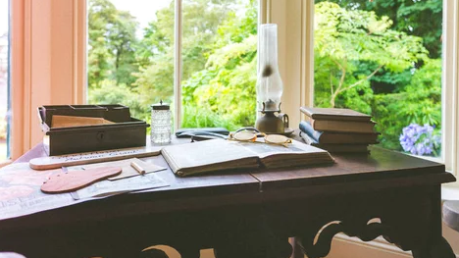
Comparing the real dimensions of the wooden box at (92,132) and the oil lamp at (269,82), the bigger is the oil lamp.
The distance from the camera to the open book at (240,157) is 38.9 inches.
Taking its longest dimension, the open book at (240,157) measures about 15.9 inches.
